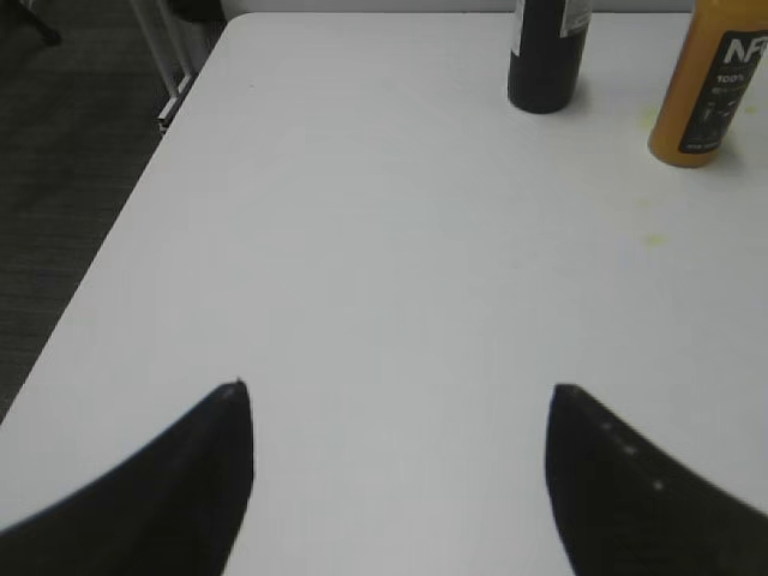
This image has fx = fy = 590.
### I'm teleoperating. How do I nudge the gripper in its own frame to get to the bottle near column 726, row 39?
Right by 0.218 metres, up by 0.076 metres, forward by 0.317 metres.

